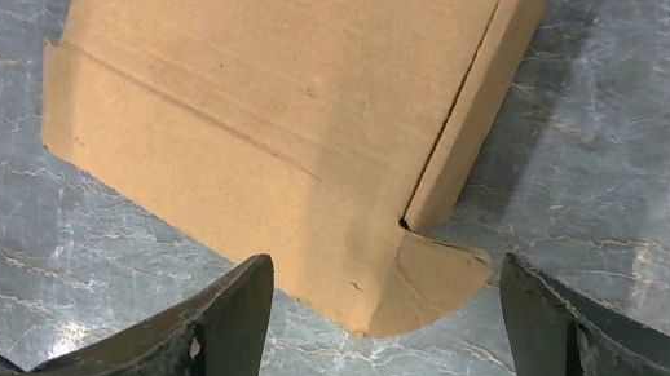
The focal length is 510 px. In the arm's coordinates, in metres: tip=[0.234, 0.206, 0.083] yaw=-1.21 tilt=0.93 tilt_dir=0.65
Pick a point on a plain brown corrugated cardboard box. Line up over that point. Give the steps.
Plain brown corrugated cardboard box: pixel (281, 70)
Where the gripper would land: (408, 259)
Error right in the image ≈ -0.045 m
Error up in the image ≈ 0.067 m
Image right, in the arm's axes = (cos(yaw), sin(yaw)) = (cos(-1.21), sin(-1.21)) = (0.353, -0.936)
Image up, in the arm's axes = (-sin(yaw), cos(yaw)) = (0.936, 0.353)
Move = error right * image right + error up * image up = -0.045 * (0.353, -0.936) + 0.067 * (0.936, 0.353) = (0.047, 0.066) m
Target = tip + move = (0.234, 0.206) + (0.047, 0.066) = (0.281, 0.272) m
Distance to move = sqrt(0.047^2 + 0.066^2) = 0.081 m
Already lined up (within 0.02 m)? 0.081 >= 0.02, so no
